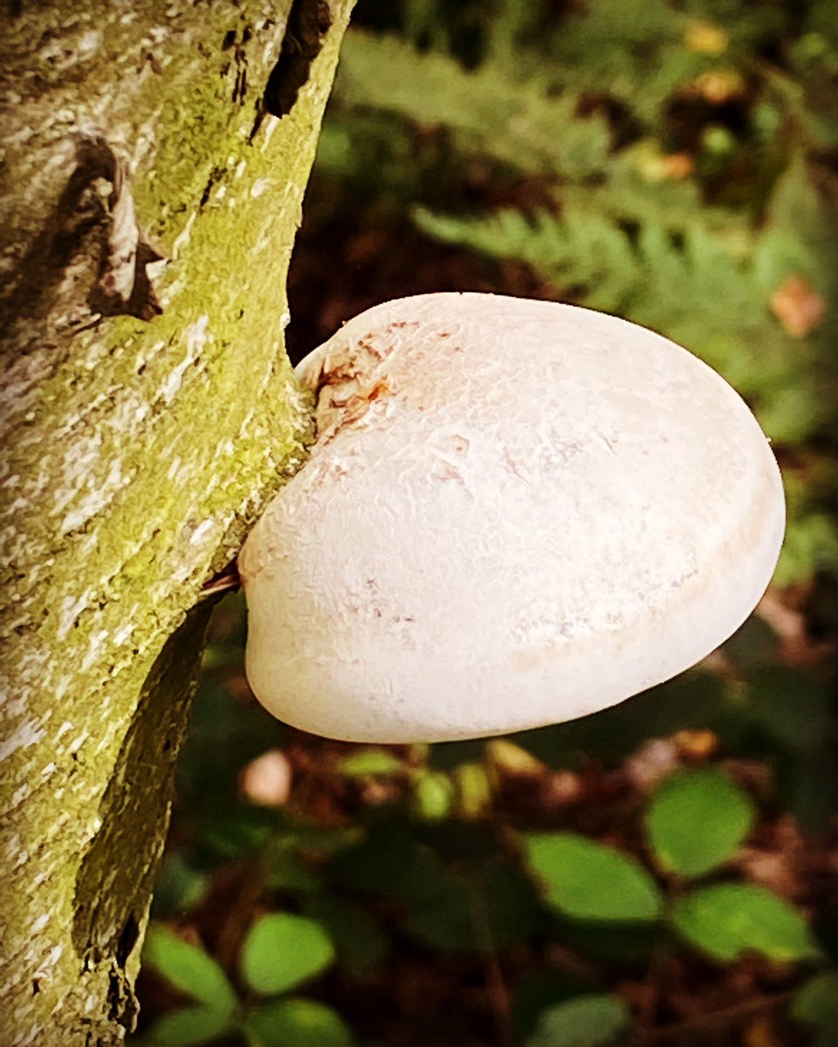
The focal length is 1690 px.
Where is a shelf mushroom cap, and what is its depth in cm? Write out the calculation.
Location: (503, 523)
Edges: (251, 616), (759, 427)
Span in the image = √((759 - 251)² + (616 - 427)²) = 542 px
Physical span ≈ 11.8 cm
Depth = focal length · physical span / span in the image = 1690 · 11.8 / 542 = 36.8 cm
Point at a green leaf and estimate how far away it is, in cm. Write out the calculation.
Location: (743, 923)
Edges: (672, 909), (812, 937)
Span in the image = √((812 - 672)² + (937 - 909)²) = 143 px
Physical span ≈ 5.3 cm
Depth = focal length · physical span / span in the image = 1690 · 5.3 / 143 = 62.6 cm
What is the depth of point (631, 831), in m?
0.854
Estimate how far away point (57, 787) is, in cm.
36.9
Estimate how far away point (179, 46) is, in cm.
32.6
